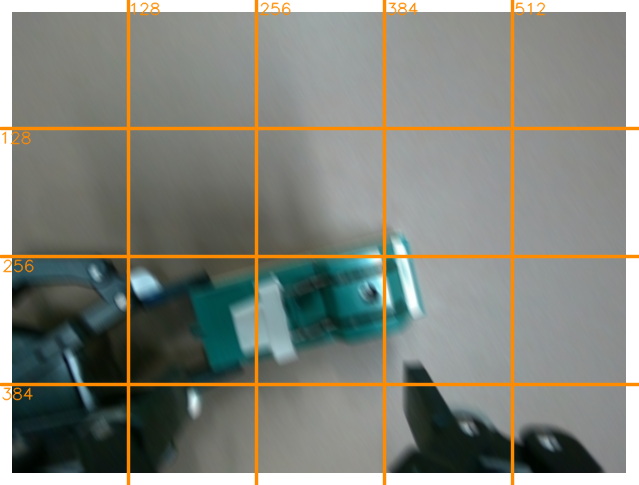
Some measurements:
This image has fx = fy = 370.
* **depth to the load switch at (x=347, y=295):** 7.0 inches.
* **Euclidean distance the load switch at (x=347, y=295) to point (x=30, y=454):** 4.9 inches.
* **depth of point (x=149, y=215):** 8.8 inches.
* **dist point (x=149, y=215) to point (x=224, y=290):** 2.9 inches.
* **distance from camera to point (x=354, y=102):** 8.8 inches.
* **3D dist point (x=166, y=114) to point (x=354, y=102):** 4.5 inches.
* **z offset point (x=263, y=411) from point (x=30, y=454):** 5.1 inches.
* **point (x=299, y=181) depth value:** 8.8 inches.
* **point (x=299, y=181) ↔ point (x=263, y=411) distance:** 5.6 inches.
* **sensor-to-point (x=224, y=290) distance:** 7.7 inches.
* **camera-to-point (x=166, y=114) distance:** 8.8 inches.
